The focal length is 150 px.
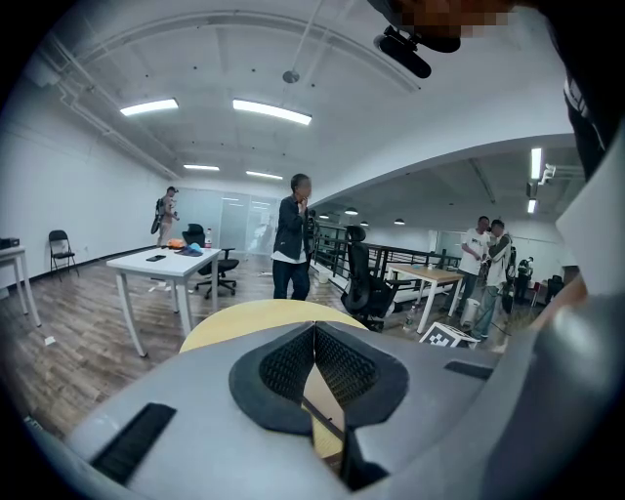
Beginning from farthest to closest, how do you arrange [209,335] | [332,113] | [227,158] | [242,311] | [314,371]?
1. [227,158]
2. [332,113]
3. [242,311]
4. [209,335]
5. [314,371]

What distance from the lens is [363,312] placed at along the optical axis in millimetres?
1301

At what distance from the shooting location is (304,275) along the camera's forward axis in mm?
1466

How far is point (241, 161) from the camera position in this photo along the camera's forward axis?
476.4cm

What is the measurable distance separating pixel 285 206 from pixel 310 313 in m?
1.047

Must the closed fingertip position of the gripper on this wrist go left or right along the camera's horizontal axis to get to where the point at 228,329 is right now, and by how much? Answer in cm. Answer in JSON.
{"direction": "left", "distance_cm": 28.6}

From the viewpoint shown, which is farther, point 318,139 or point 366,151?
point 318,139

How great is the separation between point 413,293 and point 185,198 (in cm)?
754.5

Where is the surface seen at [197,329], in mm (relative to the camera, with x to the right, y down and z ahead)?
(-367, 253, 363)

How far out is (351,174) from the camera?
294.3 centimetres

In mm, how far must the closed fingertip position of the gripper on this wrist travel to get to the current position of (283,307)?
565

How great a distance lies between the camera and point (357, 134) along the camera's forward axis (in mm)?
2682

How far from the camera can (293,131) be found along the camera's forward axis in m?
3.205

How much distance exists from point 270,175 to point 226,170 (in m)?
1.916

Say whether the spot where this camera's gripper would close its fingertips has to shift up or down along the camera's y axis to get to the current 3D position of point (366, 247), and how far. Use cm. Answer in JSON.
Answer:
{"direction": "up", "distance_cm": 7.2}

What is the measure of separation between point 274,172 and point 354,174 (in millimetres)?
3907

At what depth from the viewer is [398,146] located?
1.753 meters

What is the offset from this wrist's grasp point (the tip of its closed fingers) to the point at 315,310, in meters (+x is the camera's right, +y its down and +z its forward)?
(0.000, 0.216, 0.522)

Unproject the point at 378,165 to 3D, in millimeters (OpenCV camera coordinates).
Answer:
(1081, -1419, 2178)

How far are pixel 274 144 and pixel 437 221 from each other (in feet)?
21.509

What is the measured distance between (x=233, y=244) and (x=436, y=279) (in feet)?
18.384

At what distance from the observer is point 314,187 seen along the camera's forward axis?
16.238 ft

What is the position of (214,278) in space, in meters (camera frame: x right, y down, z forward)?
(-1.076, 0.315, 1.408)

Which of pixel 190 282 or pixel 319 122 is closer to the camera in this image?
pixel 190 282

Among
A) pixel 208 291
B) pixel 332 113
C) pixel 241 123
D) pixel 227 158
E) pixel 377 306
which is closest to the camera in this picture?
pixel 377 306

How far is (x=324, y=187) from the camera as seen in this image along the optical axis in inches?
165.17

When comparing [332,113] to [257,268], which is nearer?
[332,113]
